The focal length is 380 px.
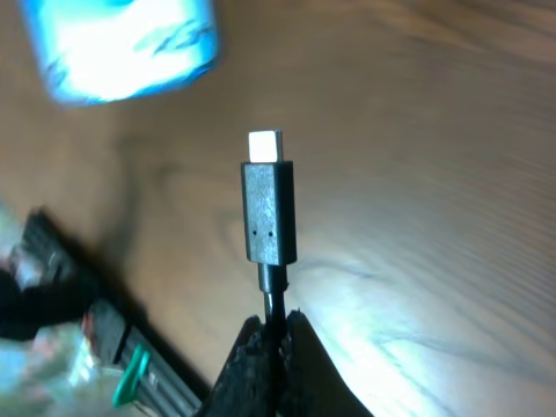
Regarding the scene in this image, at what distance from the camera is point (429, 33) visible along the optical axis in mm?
286

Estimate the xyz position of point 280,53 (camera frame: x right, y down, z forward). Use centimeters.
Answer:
(0.3, -14.6, 35.4)

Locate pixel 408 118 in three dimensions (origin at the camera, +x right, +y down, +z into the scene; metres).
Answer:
(0.100, -0.069, 0.293)

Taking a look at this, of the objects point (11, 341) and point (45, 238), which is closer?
point (11, 341)

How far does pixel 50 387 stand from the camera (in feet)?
1.444

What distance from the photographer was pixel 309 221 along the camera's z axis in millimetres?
334

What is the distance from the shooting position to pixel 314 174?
33.3 centimetres

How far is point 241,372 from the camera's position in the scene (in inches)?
2.68

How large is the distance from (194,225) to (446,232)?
253mm

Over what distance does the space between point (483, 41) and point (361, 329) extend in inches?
9.17

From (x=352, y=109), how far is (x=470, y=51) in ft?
0.304

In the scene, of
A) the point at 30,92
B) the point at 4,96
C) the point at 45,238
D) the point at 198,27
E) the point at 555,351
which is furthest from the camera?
the point at 4,96

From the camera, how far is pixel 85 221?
0.525m

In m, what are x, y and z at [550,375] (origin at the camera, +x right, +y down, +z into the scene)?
(0.174, 0.107, 0.244)

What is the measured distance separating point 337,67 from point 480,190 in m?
0.152

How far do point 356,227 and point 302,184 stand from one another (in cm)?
6.2

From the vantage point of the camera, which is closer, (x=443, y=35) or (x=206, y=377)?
(x=443, y=35)

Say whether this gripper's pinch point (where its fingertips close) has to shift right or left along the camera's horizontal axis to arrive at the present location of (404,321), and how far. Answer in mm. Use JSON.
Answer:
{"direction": "right", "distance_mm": 100}

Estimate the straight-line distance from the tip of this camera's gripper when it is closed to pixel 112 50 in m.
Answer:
0.128

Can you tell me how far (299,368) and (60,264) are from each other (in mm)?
563

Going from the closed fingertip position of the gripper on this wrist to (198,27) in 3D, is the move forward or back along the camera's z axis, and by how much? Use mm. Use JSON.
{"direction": "forward", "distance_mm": 50}

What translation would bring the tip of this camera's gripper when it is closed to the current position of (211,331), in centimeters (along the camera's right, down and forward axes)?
(-6.6, 9.5, 29.7)

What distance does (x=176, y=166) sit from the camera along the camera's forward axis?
0.427m

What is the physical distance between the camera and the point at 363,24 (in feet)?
1.024

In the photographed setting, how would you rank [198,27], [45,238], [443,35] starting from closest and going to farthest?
1. [198,27]
2. [443,35]
3. [45,238]

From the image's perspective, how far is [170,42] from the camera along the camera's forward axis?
0.145 m

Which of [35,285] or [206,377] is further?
[35,285]
